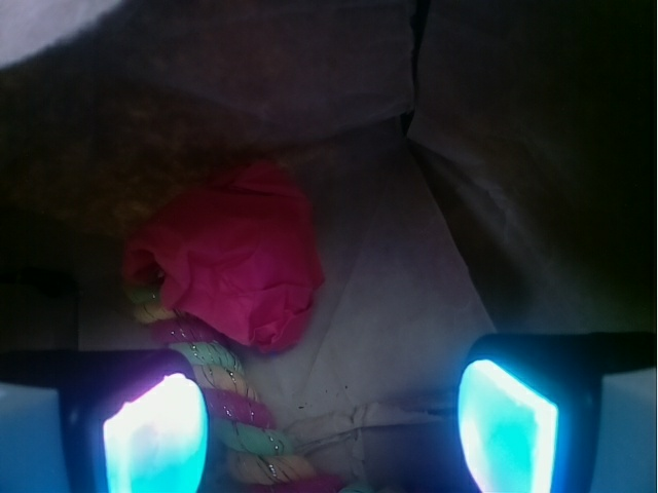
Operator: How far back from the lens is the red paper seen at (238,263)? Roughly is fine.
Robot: Depth: 9 cm.
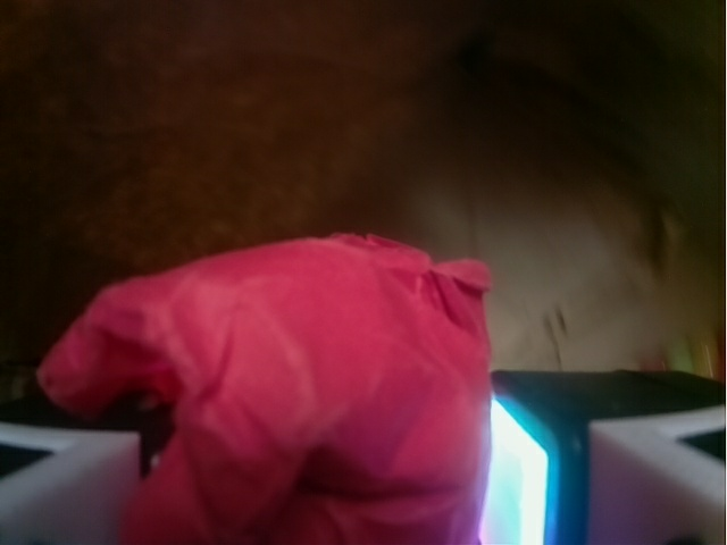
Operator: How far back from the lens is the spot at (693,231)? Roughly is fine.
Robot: Depth: 11 cm.
